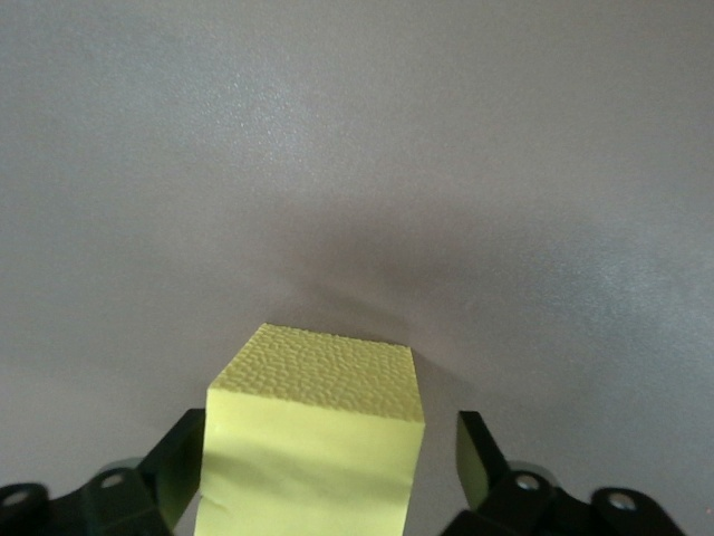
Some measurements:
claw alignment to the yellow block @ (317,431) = left: 0.1 cm, up: 2.3 cm
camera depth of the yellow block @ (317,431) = 11.9 cm
